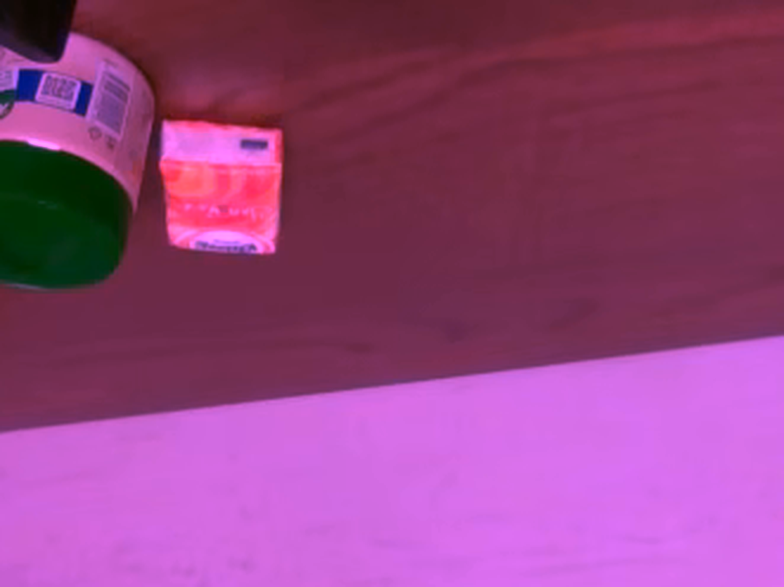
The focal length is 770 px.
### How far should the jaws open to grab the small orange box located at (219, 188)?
0.05m

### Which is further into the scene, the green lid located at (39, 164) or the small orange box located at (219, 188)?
the small orange box

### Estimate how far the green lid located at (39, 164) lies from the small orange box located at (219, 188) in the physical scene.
0.09m

